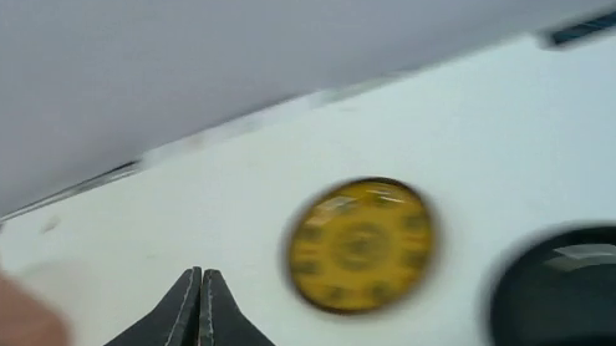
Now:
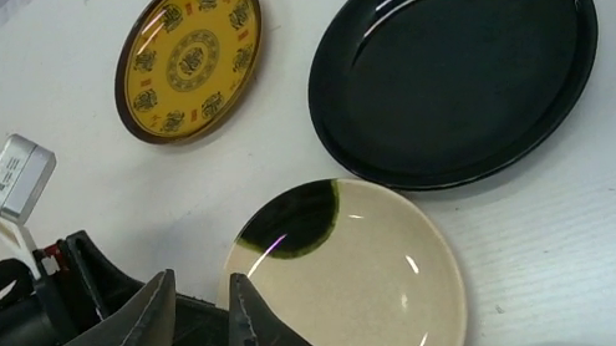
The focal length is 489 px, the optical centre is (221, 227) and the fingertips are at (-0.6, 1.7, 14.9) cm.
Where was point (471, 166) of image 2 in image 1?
out of view
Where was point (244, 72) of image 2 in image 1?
[413, 272]
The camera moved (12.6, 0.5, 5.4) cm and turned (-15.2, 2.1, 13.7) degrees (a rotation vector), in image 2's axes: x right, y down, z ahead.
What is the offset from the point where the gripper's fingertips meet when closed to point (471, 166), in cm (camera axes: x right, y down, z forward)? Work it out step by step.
In image 1: out of view, so can't triangulate
Estimated depth ≈ 25.4 cm
Right of the camera = (x - centre x) · depth / focal length = (471 - 221) · 25.4 / 489 = 13.0 cm
Down from the camera = (y - centre y) · depth / focal length = (166 - 227) · 25.4 / 489 = -3.2 cm
From the fingertips = (right, down, depth) - fingertips = (13.0, -3.2, 25.4) - (-0.6, 1.7, 14.9) = (13.6, -4.9, 10.5) cm
Between the fingers? no
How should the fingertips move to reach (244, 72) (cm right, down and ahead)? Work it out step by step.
In image 1: (413, 272)
Lens distortion: small
With the camera's turn undone = (413, 272) rotated by (15.2, -2.1, -13.7) degrees = (386, 97)
Disparity in x = 386 - 244 = 142 px
Pixels from centre = 386 - 221 = 165 px
Depth = (focal length · move right - pixels from centre · move ahead) / disparity = (489 · 12.6 - 165 · 5.4) / 142 = (6161.4 - 891) / 142 = 5270.4 / 142 = 37.1 cm
Right of the camera = (x - centre x) · depth / focal length = (244 - 221) · 37.1 / 489 = 1.7 cm
Down from the camera = (y - centre y) · depth / focal length = (72 - 227) · 37.1 / 489 = -11.8 cm
From the fingertips = (right, down, depth) - fingertips = (1.7, -11.8, 37.1) - (-0.6, 1.7, 14.9) = (2.3, -13.5, 22.2) cm
Between the fingers? no
